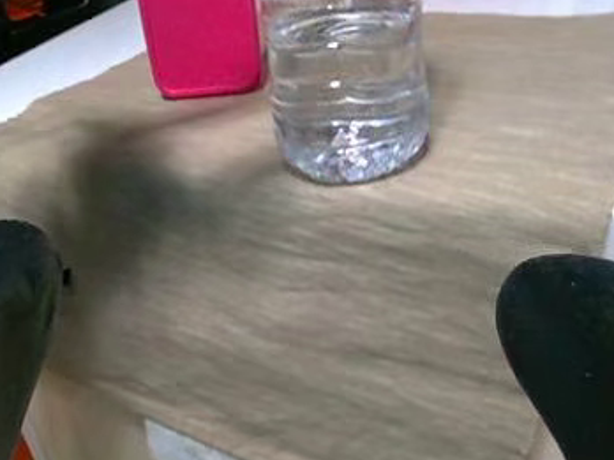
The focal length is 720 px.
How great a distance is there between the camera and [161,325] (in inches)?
14.00

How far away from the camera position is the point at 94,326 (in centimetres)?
37.9

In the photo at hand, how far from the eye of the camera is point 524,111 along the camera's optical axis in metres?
0.321

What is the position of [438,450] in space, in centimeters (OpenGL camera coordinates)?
(5.8, -9.8, -32.7)

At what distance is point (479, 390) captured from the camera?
30.3 cm

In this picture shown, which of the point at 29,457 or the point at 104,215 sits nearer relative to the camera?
the point at 104,215

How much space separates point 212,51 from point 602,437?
1.087ft

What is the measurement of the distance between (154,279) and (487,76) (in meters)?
0.191

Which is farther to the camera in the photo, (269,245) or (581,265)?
(269,245)

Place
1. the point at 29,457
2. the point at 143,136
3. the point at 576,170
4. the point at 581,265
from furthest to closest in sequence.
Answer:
the point at 29,457 > the point at 143,136 > the point at 576,170 > the point at 581,265

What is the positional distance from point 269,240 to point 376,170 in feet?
0.183

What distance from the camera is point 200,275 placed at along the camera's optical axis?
0.330 metres

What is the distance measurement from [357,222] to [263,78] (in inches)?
5.83

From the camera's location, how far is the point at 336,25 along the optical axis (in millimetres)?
253

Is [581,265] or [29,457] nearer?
[581,265]

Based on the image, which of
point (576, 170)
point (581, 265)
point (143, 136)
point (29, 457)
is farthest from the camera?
point (29, 457)

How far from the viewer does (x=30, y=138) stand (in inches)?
14.78

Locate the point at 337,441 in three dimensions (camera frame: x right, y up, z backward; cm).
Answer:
(1.4, -10.1, -34.9)

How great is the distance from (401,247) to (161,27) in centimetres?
18.9

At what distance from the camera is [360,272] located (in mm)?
297

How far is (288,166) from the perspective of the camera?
0.997 feet

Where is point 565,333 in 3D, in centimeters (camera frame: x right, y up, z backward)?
(3.1, -1.3, -9.0)

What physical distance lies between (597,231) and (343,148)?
0.312 feet
